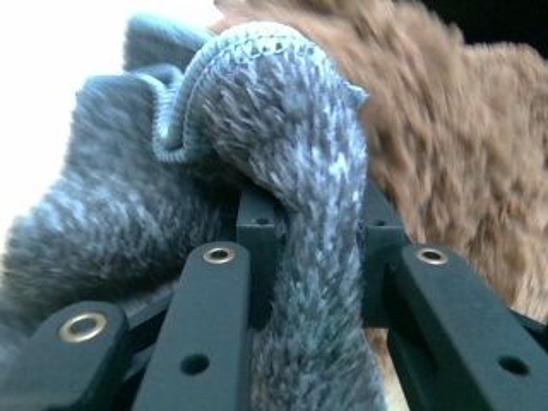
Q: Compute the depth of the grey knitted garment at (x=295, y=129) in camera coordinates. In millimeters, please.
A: 84mm
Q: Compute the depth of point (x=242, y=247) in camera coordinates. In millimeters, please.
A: 75mm
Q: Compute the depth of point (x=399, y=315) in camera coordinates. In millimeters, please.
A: 72mm
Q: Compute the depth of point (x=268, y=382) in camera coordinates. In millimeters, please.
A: 81mm
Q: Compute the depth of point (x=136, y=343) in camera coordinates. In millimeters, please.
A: 66mm
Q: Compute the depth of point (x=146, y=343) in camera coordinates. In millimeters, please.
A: 67mm
